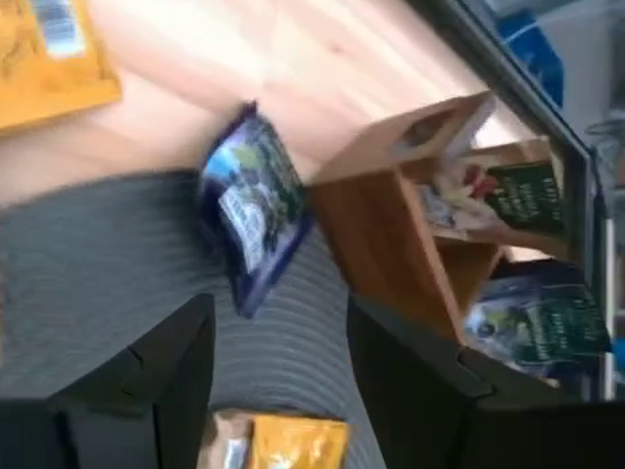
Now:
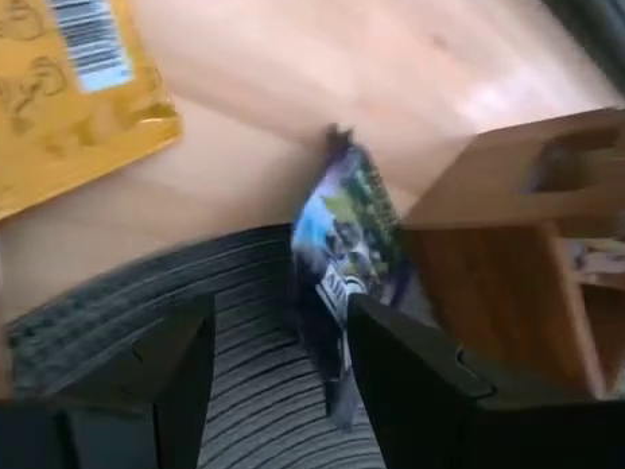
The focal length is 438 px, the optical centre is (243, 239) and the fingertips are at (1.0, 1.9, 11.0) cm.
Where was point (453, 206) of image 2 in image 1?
[341, 167]
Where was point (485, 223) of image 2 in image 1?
[359, 174]
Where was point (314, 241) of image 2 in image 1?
[219, 172]
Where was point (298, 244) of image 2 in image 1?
[206, 171]
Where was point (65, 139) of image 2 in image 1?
[37, 85]
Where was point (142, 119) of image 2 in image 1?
[92, 78]
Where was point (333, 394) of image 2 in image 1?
[239, 292]
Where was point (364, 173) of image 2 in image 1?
[268, 137]
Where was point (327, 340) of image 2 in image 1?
[235, 251]
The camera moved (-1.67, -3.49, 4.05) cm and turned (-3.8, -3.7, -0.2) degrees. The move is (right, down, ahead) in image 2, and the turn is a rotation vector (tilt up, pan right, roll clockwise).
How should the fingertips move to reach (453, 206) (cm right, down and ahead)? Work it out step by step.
In image 1: (341, 167)
Lens distortion: small
Corrected for the turn = (341, 167) rotated by (3.8, 3.7, 0.2) degrees = (373, 136)
Parallax in x = 373 - 453 = -80 px
Pixels from centre = 373 - 243 = 130 px
Depth = (focal length * move right - pixels from centre * move ahead) / parallax = (438 * (-1.67) - 130 * 4.05) / (-80) = (-731.46 - 526.5) / (-80) = -1257.96 / (-80) = 15.7 cm
Right of the camera = (x - centre x) * depth / focal length = (453 - 243) * 15.7 / 438 = 7.5 cm
Down from the camera = (y - centre y) * depth / focal length = (206 - 239) * 15.7 / 438 = -1.2 cm
From the fingertips = (right, down, depth) - fingertips = (7.5, -1.2, 15.7) - (1.0, 1.9, 11.0) = (6.5, -3.1, 4.7) cm
Between the fingers? no
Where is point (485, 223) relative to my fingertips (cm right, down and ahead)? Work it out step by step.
In image 1: (359, 174)
Lens distortion: small
Corrected for the turn = (359, 174) rotated by (3.8, 3.7, 0.2) degrees = (392, 143)
Parallax in x = 392 - 485 = -93 px
Pixels from centre = 392 - 243 = 149 px
Depth = (focal length * move right - pixels from centre * move ahead) / parallax = (438 * (-1.67) - 149 * 4.05) / (-93) = (-731.46 - 603.45) / (-93) = -1334.91 / (-93) = 14.4 cm
Right of the camera = (x - centre x) * depth / focal length = (485 - 243) * 14.4 / 438 = 8.0 cm
Down from the camera = (y - centre y) * depth / focal length = (223 - 239) * 14.4 / 438 = -0.5 cm
From the fingertips = (right, down, depth) - fingertips = (8.0, -0.5, 14.4) - (1.0, 1.9, 11.0) = (7.0, -2.4, 3.4) cm
Between the fingers? no
